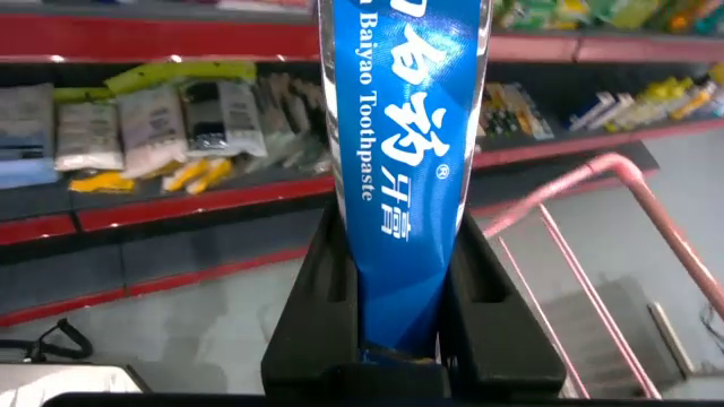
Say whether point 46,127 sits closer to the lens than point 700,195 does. Yes.
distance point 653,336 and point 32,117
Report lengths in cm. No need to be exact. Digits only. 226
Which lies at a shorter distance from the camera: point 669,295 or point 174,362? point 174,362
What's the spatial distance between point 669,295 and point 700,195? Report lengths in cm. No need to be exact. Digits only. 73
